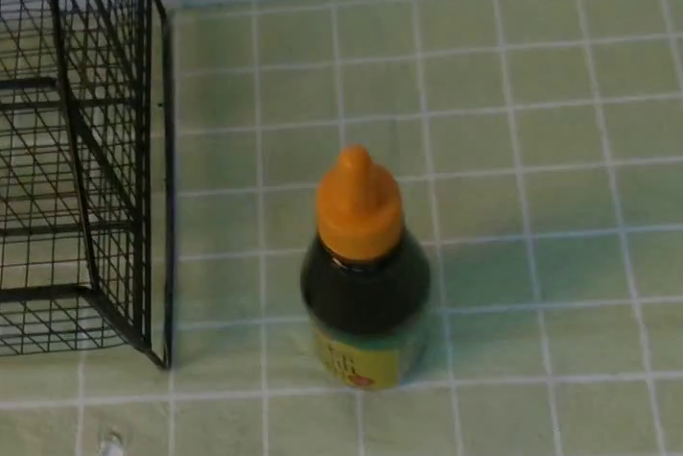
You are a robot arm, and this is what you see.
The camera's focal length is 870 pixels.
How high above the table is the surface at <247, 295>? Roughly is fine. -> 0 cm.
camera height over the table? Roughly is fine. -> 43 cm.
